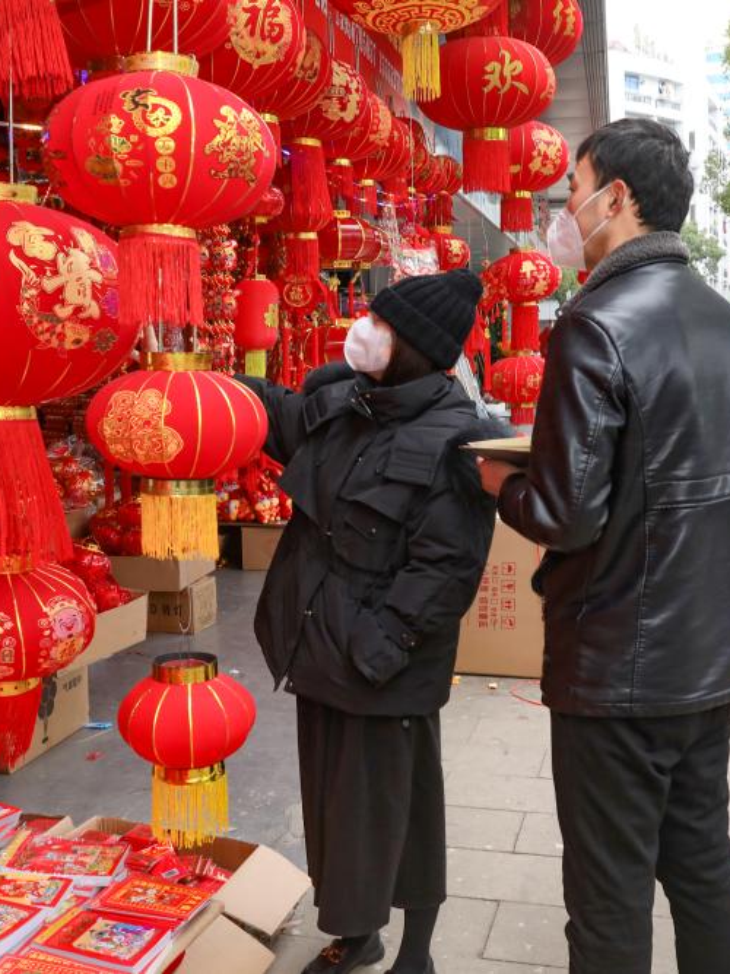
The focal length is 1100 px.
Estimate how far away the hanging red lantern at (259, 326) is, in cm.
428.9
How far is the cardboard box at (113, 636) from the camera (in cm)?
439.1
